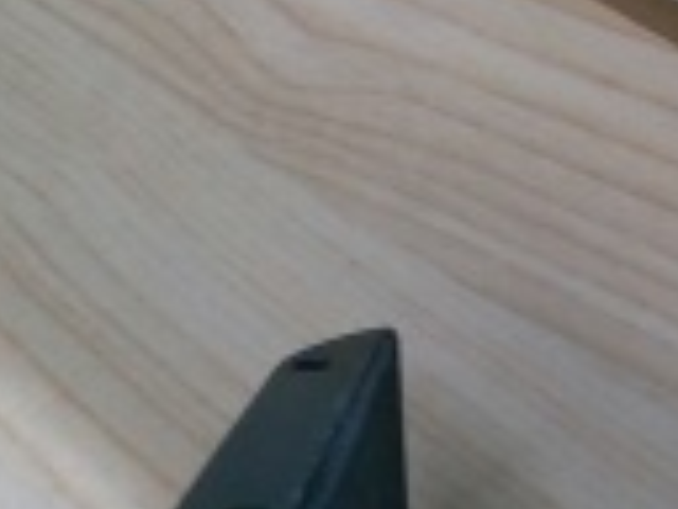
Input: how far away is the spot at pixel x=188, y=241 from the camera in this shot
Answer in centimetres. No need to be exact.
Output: Depth: 13 cm.
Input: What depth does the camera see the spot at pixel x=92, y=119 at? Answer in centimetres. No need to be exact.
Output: Depth: 15 cm.
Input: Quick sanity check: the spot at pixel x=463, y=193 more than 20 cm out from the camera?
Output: no
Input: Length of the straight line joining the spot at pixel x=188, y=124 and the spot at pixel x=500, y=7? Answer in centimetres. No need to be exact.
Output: Approximately 4 cm.
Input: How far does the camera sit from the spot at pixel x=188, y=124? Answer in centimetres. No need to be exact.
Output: 14 cm, roughly.
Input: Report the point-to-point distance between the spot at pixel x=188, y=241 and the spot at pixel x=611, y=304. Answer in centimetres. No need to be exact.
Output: That's roughly 5 cm.
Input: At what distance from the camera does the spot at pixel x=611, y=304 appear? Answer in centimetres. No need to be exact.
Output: Somewhere near 12 cm.
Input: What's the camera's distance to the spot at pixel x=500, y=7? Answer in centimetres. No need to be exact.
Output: Looks like 15 cm.
